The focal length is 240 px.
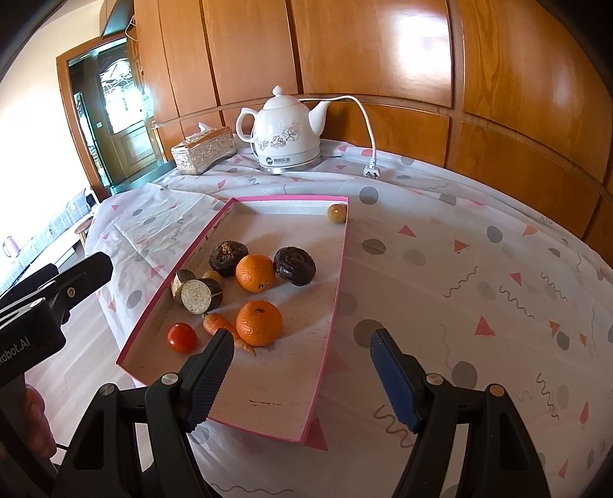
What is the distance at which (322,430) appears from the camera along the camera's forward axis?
0.14m

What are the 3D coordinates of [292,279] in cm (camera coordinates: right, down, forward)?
(-0.8, 1.1, 22.7)

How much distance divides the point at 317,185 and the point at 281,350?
11.09 inches

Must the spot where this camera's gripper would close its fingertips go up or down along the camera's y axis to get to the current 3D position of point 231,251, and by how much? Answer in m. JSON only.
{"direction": "up", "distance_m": 0.054}

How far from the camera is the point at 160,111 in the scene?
0.93m

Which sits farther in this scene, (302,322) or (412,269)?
(412,269)

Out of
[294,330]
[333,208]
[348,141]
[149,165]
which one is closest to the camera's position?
[294,330]

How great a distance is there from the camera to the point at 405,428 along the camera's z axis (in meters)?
0.14

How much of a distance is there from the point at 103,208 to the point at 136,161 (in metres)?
3.97

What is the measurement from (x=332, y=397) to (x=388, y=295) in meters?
0.12

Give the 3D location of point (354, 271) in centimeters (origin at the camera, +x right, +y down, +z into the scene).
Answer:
(5.9, 0.4, 25.7)

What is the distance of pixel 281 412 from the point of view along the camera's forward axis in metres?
0.16

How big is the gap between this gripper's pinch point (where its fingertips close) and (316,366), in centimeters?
7.0

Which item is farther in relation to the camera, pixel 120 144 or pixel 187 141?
pixel 120 144

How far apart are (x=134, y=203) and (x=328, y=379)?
667 millimetres

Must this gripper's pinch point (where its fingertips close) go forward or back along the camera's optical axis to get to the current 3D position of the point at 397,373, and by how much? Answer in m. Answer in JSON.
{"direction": "back", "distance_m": 0.052}

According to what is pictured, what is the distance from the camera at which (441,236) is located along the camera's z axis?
29.1cm

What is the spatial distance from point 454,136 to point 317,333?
0.46 metres

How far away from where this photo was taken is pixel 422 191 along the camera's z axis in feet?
1.09

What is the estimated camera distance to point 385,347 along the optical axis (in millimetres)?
92

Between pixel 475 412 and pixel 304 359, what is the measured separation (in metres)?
0.15

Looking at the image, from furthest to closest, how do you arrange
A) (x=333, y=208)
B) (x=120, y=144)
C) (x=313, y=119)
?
(x=120, y=144) > (x=313, y=119) > (x=333, y=208)

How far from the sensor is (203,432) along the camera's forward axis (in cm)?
15.2

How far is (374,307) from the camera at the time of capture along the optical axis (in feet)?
0.73

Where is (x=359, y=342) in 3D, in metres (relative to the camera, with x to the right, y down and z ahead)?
(0.052, 0.066, 0.197)

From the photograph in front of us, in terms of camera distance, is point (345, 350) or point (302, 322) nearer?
point (345, 350)

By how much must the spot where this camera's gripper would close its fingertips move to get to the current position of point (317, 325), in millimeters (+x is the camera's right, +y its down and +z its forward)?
(13, 17, 81)
